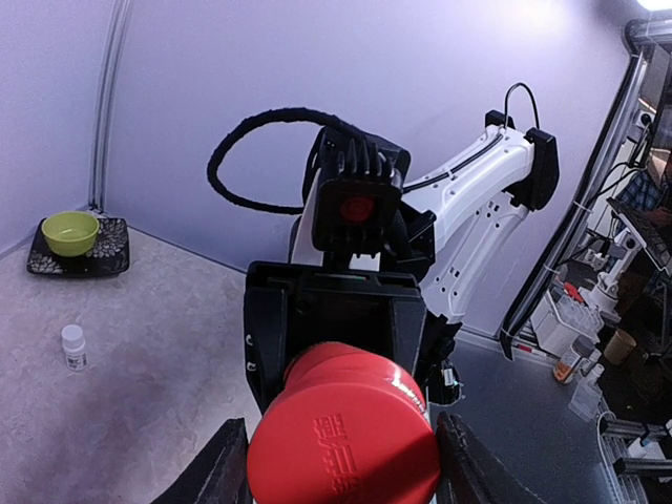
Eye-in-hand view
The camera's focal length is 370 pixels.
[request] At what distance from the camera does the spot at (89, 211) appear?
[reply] 73 cm
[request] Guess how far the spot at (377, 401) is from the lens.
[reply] 9 cm
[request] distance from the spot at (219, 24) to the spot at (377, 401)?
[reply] 73 cm
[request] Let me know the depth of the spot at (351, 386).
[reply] 9 cm
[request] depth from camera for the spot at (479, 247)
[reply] 45 cm
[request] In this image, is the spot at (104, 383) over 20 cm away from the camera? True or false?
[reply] true
